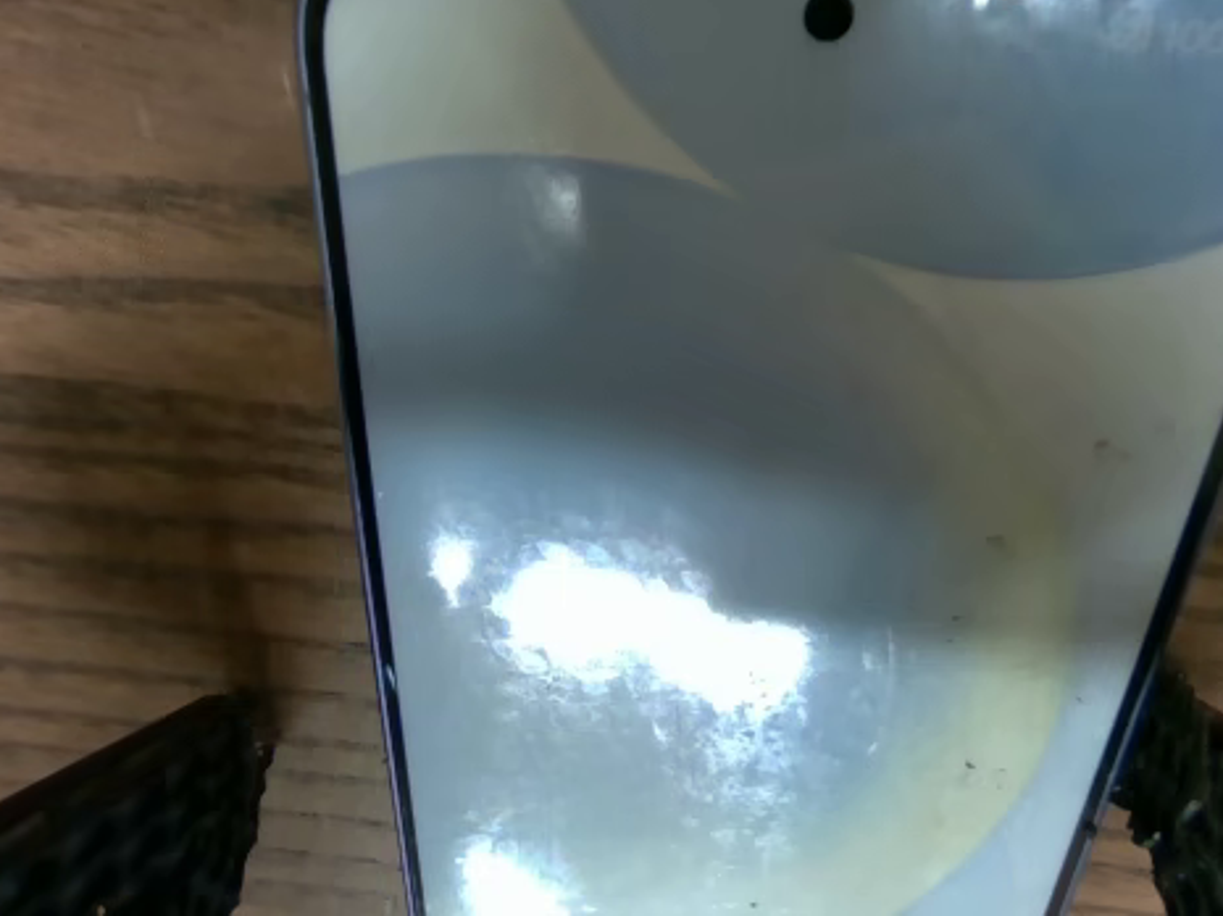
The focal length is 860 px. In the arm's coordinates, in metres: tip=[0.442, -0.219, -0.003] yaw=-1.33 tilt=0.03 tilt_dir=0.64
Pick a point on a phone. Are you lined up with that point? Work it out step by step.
Phone: at (819, 246)
Where the gripper would land: (664, 747)
Error right in the image: about 0.012 m
Error up in the image: about 0.057 m
Image right, in the arm's axes = (cos(yaw), sin(yaw)) = (cos(-1.33), sin(-1.33)) = (0.238, -0.971)
Image up, in the arm's axes = (-sin(yaw), cos(yaw)) = (0.971, 0.238)
Move = error right * image right + error up * image up = 0.012 * (0.238, -0.971) + 0.057 * (0.971, 0.238) = (0.058, 0.002) m
Goal = tip + move = (0.442, -0.219) + (0.058, 0.002) = (0.500, -0.217) m
Length of the move = sqrt(0.058^2 + 0.002^2) = 0.058 m
Lined up (within 0.02 m)? 0.058 >= 0.02, so no
